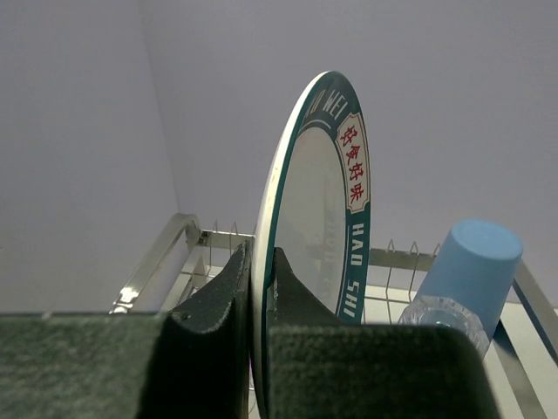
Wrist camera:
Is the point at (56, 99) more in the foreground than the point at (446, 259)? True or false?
False.
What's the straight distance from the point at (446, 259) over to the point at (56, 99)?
0.498 m.
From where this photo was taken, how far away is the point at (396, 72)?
0.599 m.
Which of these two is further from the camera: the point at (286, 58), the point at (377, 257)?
The point at (286, 58).
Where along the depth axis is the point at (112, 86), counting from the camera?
0.546 m.
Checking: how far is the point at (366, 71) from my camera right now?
0.606 m.
